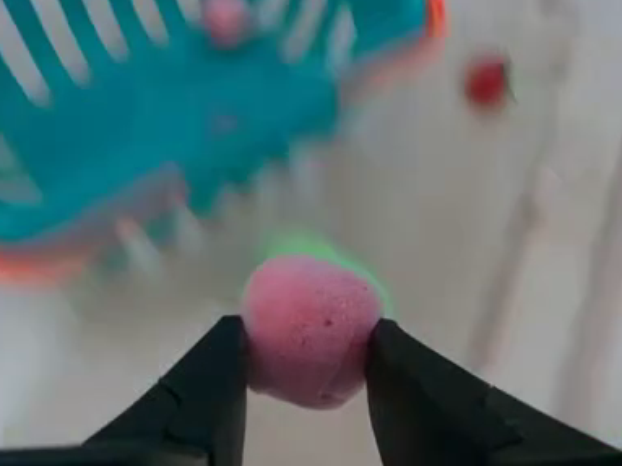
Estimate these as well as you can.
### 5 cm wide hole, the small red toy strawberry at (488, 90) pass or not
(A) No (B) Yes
(B) Yes

